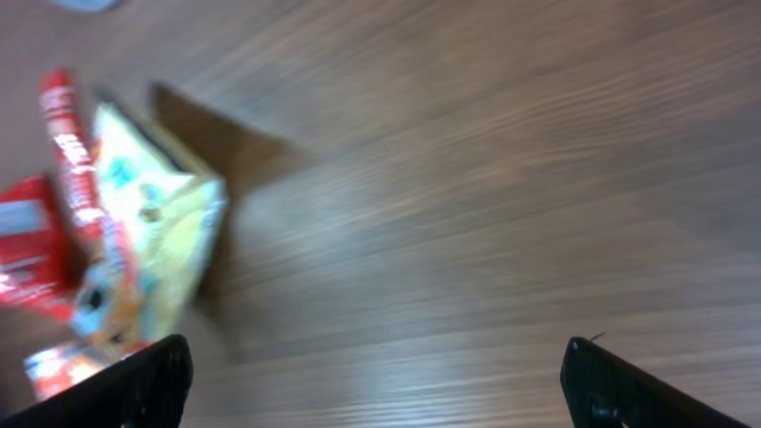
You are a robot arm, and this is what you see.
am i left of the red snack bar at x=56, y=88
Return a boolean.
False
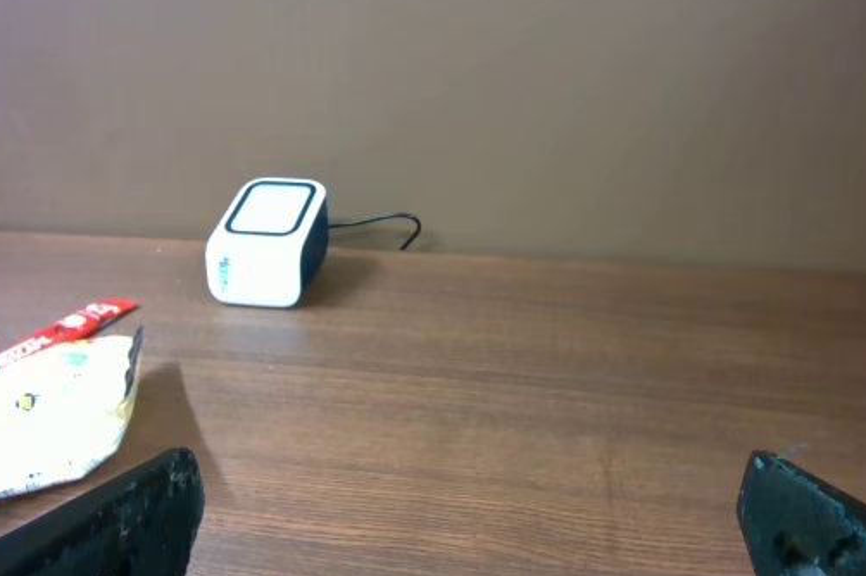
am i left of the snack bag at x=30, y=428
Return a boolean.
False
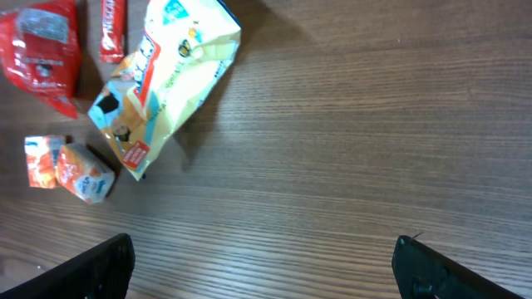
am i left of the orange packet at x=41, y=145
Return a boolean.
False
